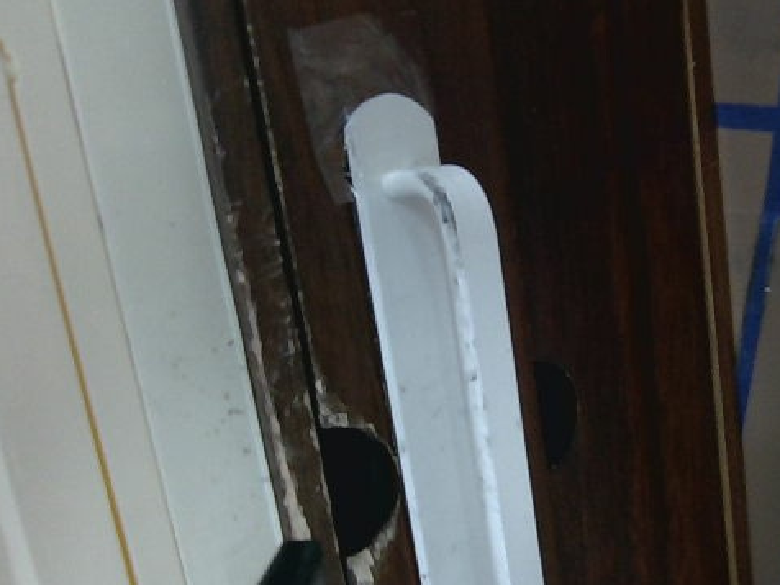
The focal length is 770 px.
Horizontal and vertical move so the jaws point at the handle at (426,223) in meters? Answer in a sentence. Slide 0.033 metres to the left and 0.064 metres up.
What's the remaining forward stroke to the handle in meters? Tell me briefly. Approximately 0.070 metres.
